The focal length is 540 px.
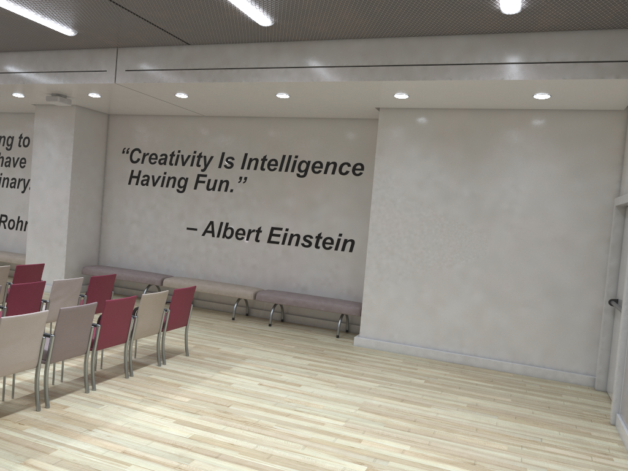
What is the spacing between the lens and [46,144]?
33.6ft

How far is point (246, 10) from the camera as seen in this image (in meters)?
5.72

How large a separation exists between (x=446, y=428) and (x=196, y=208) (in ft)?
21.2

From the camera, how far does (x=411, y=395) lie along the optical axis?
5967 millimetres

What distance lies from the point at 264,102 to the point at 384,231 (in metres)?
2.65

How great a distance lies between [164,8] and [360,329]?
4.98m

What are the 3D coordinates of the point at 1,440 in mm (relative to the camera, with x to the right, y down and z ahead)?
(-2348, 1533, 4087)

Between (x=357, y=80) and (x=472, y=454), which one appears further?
(x=357, y=80)

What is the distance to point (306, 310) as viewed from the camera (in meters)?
9.29

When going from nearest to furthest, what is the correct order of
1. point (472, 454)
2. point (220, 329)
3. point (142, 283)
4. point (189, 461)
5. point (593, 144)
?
point (189, 461) < point (472, 454) < point (593, 144) < point (220, 329) < point (142, 283)

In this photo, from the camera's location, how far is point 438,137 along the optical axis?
25.0 ft

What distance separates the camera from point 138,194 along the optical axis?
1053 cm

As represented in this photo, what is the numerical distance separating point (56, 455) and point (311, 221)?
5914 millimetres

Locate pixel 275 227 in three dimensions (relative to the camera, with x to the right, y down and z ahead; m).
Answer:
(-0.67, -0.15, 9.48)

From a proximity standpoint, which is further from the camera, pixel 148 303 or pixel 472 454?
pixel 148 303

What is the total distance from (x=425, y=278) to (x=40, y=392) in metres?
4.97

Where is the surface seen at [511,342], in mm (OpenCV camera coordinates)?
(2655, 1430, 7300)

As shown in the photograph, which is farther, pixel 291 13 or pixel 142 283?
pixel 142 283

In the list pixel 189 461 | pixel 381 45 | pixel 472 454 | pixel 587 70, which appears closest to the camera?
pixel 189 461

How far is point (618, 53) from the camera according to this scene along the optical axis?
18.0ft

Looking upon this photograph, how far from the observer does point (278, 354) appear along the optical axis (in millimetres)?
7171

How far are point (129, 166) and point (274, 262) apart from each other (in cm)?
360

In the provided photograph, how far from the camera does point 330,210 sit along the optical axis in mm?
9119
